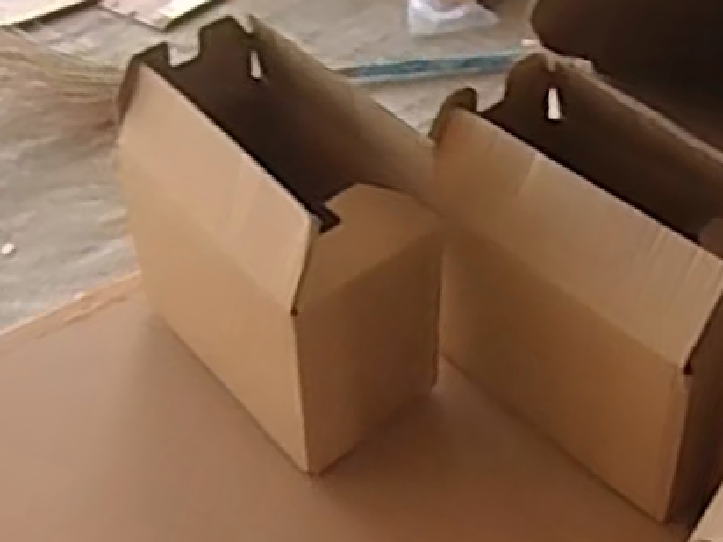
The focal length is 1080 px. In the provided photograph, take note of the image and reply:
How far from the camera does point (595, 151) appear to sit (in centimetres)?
79.4

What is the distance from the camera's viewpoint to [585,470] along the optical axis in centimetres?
75.5

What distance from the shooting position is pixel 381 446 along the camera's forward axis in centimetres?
80.5

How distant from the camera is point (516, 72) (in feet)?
2.44

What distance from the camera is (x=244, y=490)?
80.0cm

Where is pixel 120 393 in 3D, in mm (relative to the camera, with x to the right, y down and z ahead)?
(-187, 95, 840)

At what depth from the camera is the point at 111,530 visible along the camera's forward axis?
774mm

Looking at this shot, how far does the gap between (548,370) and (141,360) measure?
0.32m

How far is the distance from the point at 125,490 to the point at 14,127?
1899 millimetres

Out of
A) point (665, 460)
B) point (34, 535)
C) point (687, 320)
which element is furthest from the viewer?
point (34, 535)

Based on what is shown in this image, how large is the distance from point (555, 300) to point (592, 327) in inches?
1.18

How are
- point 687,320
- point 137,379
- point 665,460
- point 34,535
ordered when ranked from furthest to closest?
point 137,379 > point 34,535 > point 665,460 > point 687,320

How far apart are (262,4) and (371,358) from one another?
231.4 centimetres

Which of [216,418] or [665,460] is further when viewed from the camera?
[216,418]

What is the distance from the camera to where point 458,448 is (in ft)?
2.61

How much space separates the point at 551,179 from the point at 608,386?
0.457 ft

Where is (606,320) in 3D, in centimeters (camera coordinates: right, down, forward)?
(14.9, 3.0, 65.9)

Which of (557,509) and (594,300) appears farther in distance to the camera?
(557,509)

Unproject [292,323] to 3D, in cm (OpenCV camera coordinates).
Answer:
(-4.2, 3.2, 65.4)

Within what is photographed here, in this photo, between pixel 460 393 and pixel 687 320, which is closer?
pixel 687 320

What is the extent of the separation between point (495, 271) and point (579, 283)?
0.266 ft

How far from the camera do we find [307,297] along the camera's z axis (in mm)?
650

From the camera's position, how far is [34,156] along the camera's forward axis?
7.994 ft
